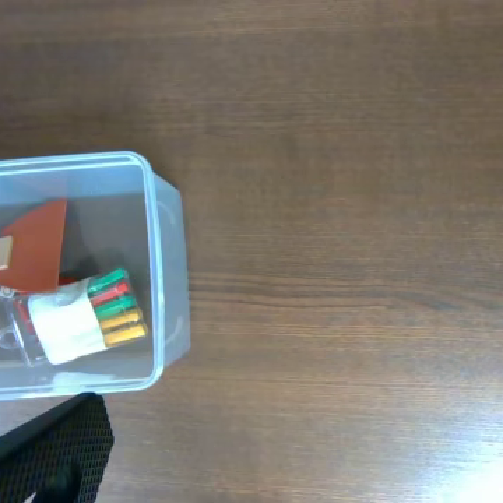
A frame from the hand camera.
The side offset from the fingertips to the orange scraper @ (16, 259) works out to eleven inches left.
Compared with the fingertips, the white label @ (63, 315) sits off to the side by nine inches left.
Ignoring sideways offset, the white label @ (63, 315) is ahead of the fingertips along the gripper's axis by ten inches.
